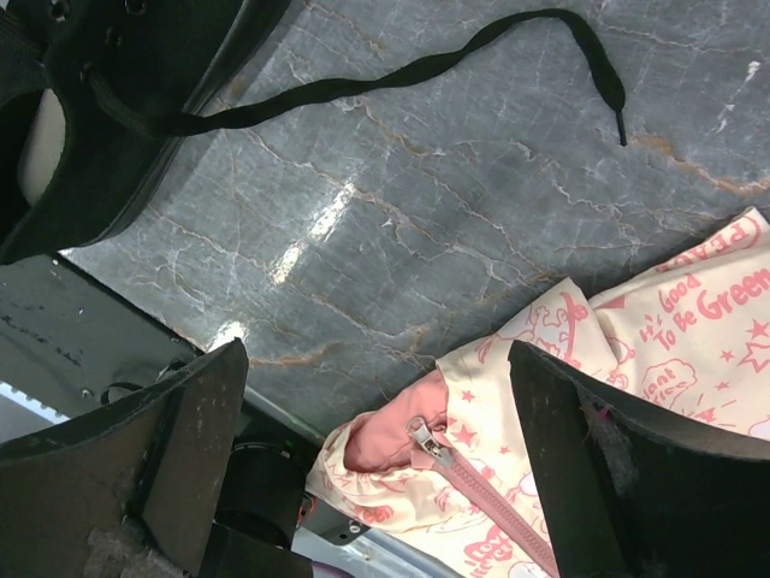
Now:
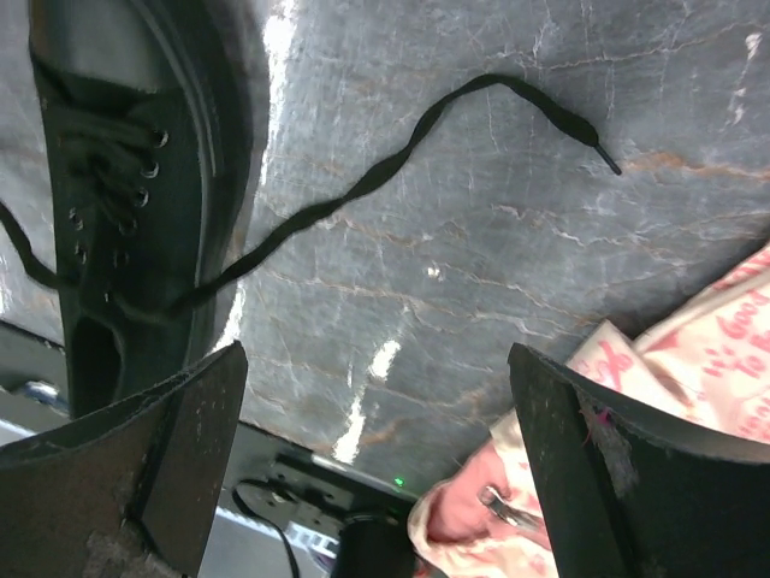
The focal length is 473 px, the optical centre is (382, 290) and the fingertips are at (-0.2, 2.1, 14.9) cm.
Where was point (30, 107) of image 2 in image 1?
out of view
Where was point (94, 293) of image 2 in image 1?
[68, 62]
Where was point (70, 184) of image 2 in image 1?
out of view
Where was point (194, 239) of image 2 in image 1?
[206, 57]
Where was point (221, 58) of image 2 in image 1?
out of view
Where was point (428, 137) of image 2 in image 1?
[482, 50]
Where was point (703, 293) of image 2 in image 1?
[647, 272]
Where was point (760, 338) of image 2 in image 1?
[680, 317]
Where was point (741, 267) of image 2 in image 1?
[682, 255]
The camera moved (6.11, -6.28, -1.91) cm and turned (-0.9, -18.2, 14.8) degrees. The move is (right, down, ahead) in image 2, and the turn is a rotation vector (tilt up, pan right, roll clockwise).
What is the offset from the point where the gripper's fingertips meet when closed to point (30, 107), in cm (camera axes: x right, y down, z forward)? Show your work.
Match in image 1: out of view, so can't triangulate
Estimated depth ≈ 24.9 cm
Right of the camera ≈ -18.8 cm
Down from the camera ≈ -9.7 cm
Offset = (right, down, depth) - fingertips = (-18.8, -9.7, 24.9) - (-0.2, 2.1, 14.9) = (-18.6, -11.8, 10.0) cm
Would the fingertips close on that exact spot? no
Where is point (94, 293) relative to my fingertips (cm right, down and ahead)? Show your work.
Match in image 1: (68, 62)
Lens distortion: small
Without the rotation = (68, 62) rotated by (0.9, 18.2, -14.8) degrees = (210, 146)
Shift in y = 146 - 293 = -147 px
Pixels from centre = 146 - 290 = -144 px
Depth = (focal length × move down - pixels from centre × move ahead) / shift = (473 × (-6.28) - (-144) × (-1.91)) / (-147) = (-2970.44 - 275.04) / (-147) = -3245.48 / (-147) = 22.1 cm
Right of the camera ≈ -13.7 cm
Down from the camera ≈ 0.1 cm
Offset = (right, down, depth) - fingertips = (-13.7, 0.1, 22.1) - (-0.2, 2.1, 14.9) = (-13.5, -2.0, 7.2) cm
Would the fingertips close on that exact spot? no
